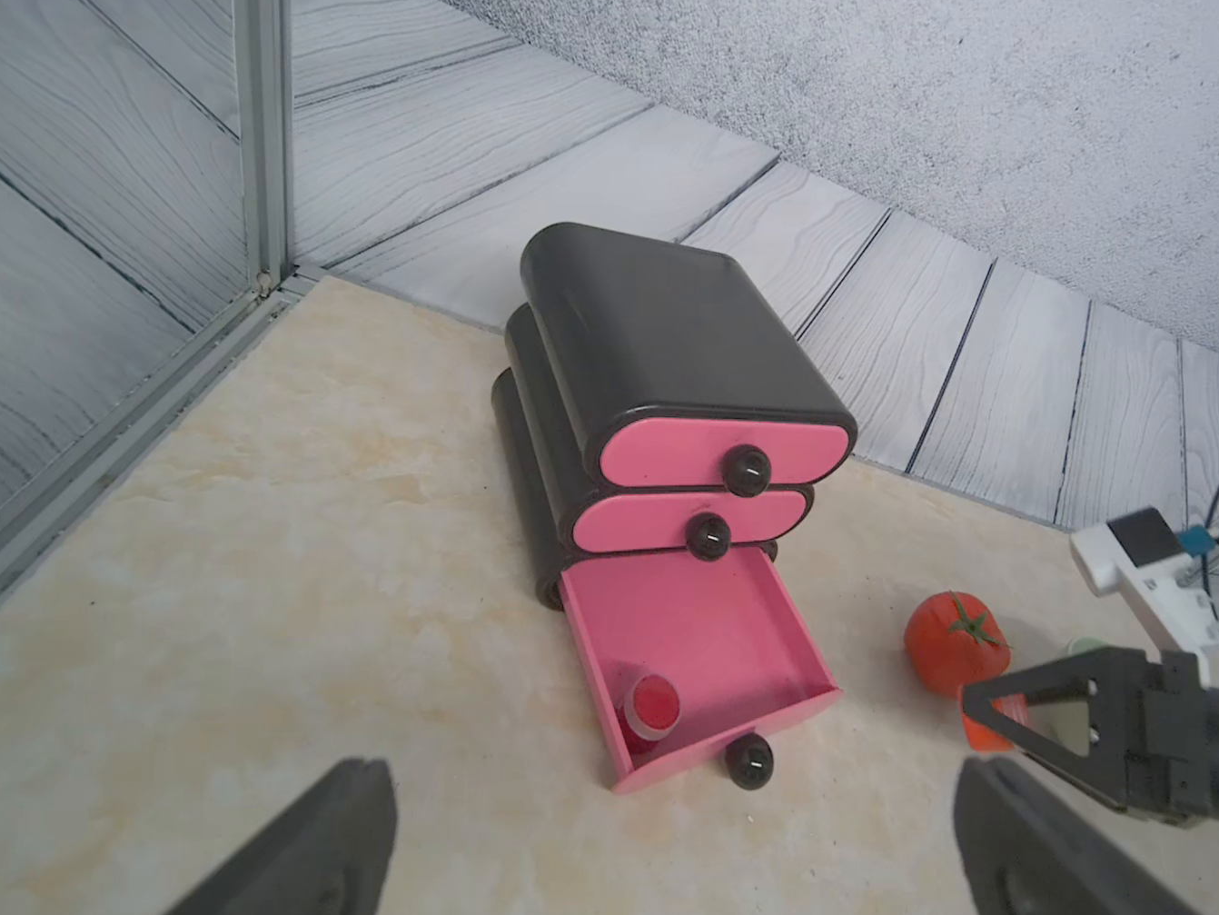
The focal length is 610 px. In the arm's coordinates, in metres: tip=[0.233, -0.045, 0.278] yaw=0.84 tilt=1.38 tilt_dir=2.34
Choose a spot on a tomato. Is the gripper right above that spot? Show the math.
Tomato: at (954, 640)
Going straight down, the gripper lands: below the image
Error right in the image ≈ 0.329 m
Error up in the image ≈ 0.225 m
Image right, in the arm's axes = (cos(yaw), sin(yaw)) = (cos(0.84), sin(0.84)) = (0.667, 0.745)
Image up, in the arm's axes = (-sin(yaw), cos(yaw)) = (-0.745, 0.667)
Move = error right · image right + error up · image up = 0.329 · (0.667, 0.745) + 0.225 · (-0.745, 0.667) = (0.052, 0.395) m
New position = tip + move = (0.233, -0.045) + (0.052, 0.395) = (0.285, 0.350) m
Distance to move = √(0.052² + 0.395²) = 0.398 m
Lined up (within 0.02 m)? 0.398 ≥ 0.02, so no
